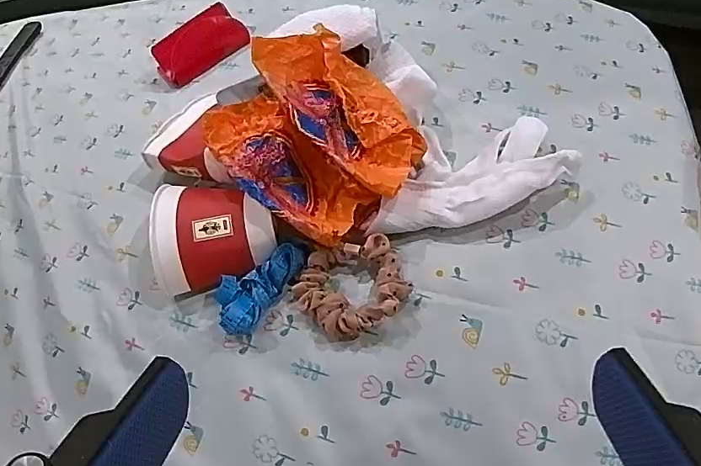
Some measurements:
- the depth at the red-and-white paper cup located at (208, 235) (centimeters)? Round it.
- 33cm.
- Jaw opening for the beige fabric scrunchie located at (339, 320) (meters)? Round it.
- 0.07m.
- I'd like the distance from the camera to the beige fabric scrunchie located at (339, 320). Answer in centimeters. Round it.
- 31cm.
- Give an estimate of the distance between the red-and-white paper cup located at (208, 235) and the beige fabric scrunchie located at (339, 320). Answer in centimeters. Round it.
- 10cm.
